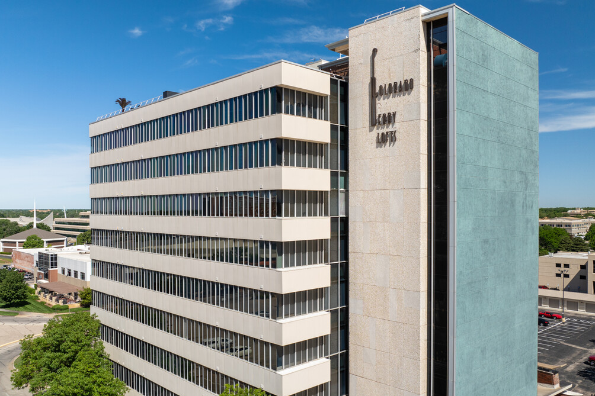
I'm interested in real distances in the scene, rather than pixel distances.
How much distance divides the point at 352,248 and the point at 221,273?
11.4 meters

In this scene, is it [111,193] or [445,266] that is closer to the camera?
[445,266]

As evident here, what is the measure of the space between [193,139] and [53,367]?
3034 cm

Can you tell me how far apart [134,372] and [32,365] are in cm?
1182

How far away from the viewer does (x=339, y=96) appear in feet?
117

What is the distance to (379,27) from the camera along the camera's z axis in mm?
33764

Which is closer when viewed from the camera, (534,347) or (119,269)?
(534,347)

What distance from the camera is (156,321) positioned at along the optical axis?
46150mm

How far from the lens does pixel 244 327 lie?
3494cm

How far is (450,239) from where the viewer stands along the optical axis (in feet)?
101

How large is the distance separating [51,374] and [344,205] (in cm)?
3773

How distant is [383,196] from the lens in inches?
1320

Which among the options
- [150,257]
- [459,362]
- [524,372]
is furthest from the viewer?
[150,257]

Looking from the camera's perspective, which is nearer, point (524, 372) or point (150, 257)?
point (524, 372)

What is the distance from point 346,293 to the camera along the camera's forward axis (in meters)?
36.3

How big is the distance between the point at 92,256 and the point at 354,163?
4079 cm

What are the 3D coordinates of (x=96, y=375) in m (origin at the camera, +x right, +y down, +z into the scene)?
(-21.86, 19.37, 47.24)

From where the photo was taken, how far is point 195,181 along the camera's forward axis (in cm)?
4073

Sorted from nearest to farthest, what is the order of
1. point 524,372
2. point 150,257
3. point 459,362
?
point 459,362, point 524,372, point 150,257

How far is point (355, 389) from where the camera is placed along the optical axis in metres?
35.3

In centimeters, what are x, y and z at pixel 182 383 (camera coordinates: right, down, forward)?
(-1110, 1802, 4199)

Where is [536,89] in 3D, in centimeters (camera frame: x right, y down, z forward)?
(2212, -1009, 4027)

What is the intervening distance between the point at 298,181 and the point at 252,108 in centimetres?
718
